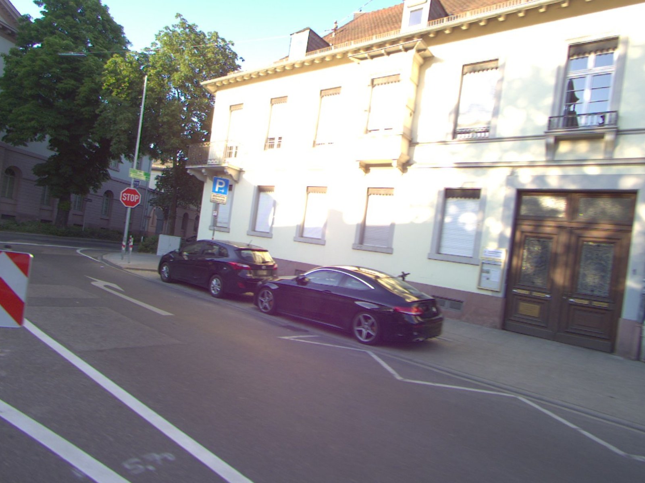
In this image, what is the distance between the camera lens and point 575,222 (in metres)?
10.0

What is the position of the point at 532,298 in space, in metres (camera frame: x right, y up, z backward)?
(5.44, -1.43, -10.41)

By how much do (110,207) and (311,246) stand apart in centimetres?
3221

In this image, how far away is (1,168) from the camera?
1114 inches

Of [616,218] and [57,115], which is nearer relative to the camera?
[616,218]

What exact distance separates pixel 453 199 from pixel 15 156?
32751 millimetres

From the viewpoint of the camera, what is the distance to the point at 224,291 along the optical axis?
10.5 m

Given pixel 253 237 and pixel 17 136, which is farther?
pixel 17 136

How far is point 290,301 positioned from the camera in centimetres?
897

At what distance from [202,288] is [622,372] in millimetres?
10474

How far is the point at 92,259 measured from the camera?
15898 mm

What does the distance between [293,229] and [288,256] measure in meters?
1.05

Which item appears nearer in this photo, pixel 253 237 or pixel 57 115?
pixel 253 237

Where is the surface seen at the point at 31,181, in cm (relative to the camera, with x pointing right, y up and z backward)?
(-2298, 454, -3104)

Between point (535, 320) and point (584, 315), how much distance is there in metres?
1.07

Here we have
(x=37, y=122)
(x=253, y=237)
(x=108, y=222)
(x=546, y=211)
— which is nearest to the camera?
(x=546, y=211)

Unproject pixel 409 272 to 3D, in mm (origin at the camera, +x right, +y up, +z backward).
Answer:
(2689, -925, -12297)

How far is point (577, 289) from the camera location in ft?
32.4

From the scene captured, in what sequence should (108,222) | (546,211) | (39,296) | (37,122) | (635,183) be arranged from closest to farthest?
1. (39,296)
2. (635,183)
3. (546,211)
4. (37,122)
5. (108,222)

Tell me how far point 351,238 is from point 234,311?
5804 millimetres

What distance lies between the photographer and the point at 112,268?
45.1 ft

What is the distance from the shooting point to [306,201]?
15.3m

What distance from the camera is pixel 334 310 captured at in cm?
813
